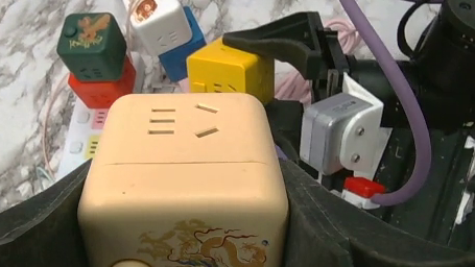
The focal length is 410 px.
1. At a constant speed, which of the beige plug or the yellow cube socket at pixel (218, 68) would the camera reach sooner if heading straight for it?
the beige plug
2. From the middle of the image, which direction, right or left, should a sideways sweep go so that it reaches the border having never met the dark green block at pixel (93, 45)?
right
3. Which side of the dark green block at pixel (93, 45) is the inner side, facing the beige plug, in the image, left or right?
right
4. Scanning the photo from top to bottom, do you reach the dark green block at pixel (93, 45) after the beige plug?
no
